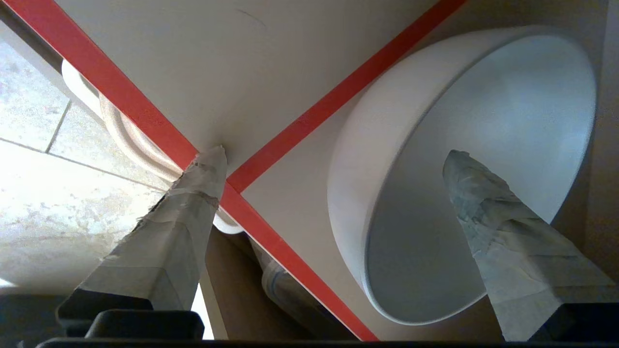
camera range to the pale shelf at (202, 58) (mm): 112
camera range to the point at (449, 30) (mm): 149
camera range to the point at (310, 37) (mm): 125
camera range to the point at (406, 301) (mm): 131
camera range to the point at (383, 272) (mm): 138
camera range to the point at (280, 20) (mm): 118
